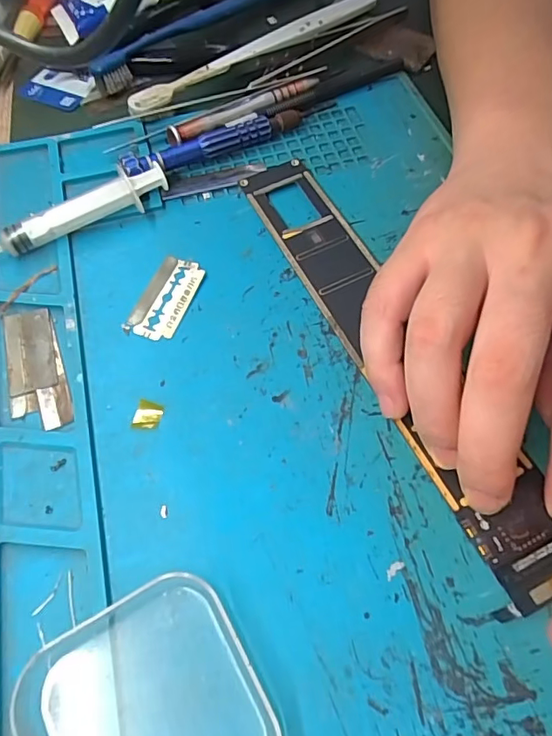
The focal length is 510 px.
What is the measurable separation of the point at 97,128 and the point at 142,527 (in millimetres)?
212

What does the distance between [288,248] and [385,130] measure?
0.10 metres

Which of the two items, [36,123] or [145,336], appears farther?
[36,123]

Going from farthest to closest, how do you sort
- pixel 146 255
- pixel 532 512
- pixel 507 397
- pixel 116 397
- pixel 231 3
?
pixel 231 3 > pixel 146 255 > pixel 116 397 > pixel 532 512 > pixel 507 397

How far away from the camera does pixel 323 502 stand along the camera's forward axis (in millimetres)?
190

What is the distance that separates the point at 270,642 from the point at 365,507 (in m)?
0.05

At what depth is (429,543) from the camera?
184 mm

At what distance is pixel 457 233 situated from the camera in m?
0.18

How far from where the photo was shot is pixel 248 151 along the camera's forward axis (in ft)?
0.87

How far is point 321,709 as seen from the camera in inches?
6.47

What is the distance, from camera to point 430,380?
0.551 feet

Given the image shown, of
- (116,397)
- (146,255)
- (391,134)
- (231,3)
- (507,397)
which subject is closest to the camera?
(507,397)

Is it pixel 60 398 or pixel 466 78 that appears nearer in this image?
pixel 60 398

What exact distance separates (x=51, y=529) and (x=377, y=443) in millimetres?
122

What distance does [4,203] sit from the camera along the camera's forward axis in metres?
0.25

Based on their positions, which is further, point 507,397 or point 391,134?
point 391,134

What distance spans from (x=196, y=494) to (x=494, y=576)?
0.343 ft

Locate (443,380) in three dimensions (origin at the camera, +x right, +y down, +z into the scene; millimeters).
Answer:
(53, 3, 166)

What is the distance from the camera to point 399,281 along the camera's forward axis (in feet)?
0.61

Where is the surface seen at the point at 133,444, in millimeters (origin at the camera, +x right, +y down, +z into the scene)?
(-55, 29, 199)

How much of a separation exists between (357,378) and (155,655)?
4.70 inches

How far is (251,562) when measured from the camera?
18.1 cm

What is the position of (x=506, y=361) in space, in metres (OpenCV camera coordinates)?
(0.069, -0.003, 0.155)
